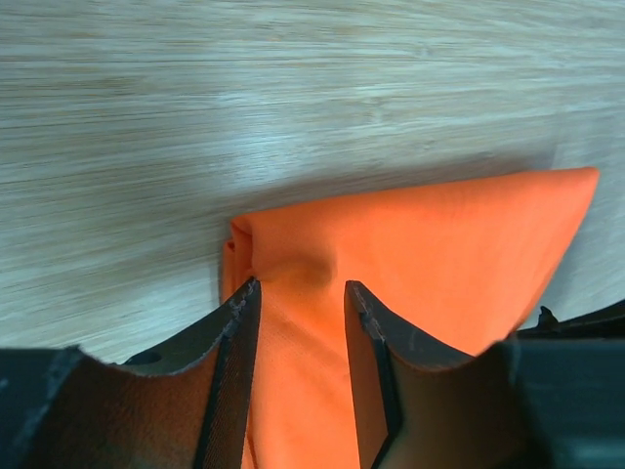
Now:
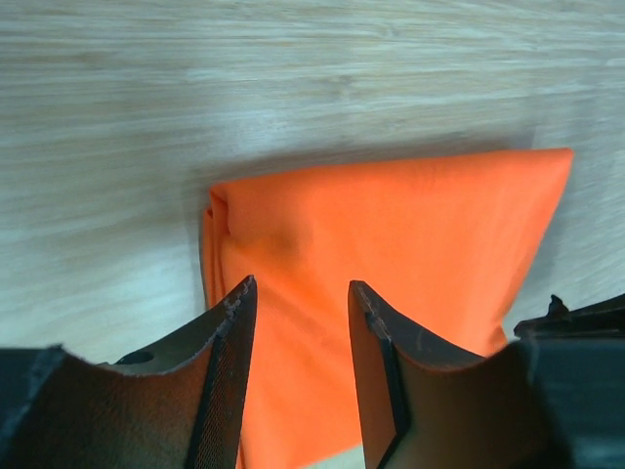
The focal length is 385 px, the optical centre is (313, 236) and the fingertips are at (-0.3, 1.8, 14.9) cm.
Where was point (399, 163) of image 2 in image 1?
[427, 187]
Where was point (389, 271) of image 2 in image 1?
[416, 300]
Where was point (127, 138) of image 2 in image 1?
[153, 166]
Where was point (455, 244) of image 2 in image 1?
[482, 270]
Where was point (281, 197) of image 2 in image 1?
[307, 226]
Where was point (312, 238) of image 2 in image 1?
[337, 269]
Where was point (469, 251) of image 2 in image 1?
[495, 275]
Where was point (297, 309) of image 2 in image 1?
[320, 343]
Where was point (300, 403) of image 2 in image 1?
[321, 437]
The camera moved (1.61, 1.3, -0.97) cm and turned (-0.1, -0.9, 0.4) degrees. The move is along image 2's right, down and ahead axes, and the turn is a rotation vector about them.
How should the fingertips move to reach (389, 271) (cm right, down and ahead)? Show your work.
Same point in image 1: (416, 300)
Lens distortion: small
Without the rotation = (416, 300) rotated by (0.1, 0.9, -0.4) degrees = (423, 299)
Disparity in x = 423 - 389 = 34 px
Pixels from centre = 423 - 313 = 110 px
Depth = (focal length * move right - pixels from centre * move ahead) / disparity = (385 * 1.61 - 110 * (-0.97)) / 34 = (619.85 - (-106.7)) / 34 = 726.55 / 34 = 21.4 cm
Right of the camera = (x - centre x) * depth / focal length = (389 - 313) * 21.4 / 385 = 4.2 cm
Down from the camera = (y - centre y) * depth / focal length = (271 - 236) * 21.4 / 385 = 1.9 cm
From the fingertips = (right, down, depth) - fingertips = (4.2, 1.9, 21.4) - (-0.3, 1.8, 14.9) = (4.5, 0.1, 6.5) cm
Between the fingers? no
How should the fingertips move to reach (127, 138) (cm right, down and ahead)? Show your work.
Same point in image 1: (153, 166)
Lens distortion: small
Without the rotation = (153, 166) rotated by (0.1, 0.9, -0.4) degrees = (160, 167)
Disparity in x = 160 - 127 = 33 px
Pixels from centre = 160 - 313 = -153 px
Depth = (focal length * move right - pixels from centre * move ahead) / disparity = (385 * 1.61 - (-153) * (-0.97)) / 33 = (619.85 - 148.41) / 33 = 471.44 / 33 = 14.3 cm
Right of the camera = (x - centre x) * depth / focal length = (127 - 313) * 14.3 / 385 = -6.9 cm
Down from the camera = (y - centre y) * depth / focal length = (138 - 236) * 14.3 / 385 = -3.6 cm
From the fingertips = (right, down, depth) - fingertips = (-6.9, -3.6, 14.3) - (-0.3, 1.8, 14.9) = (-6.6, -5.4, -0.6) cm
Between the fingers? no
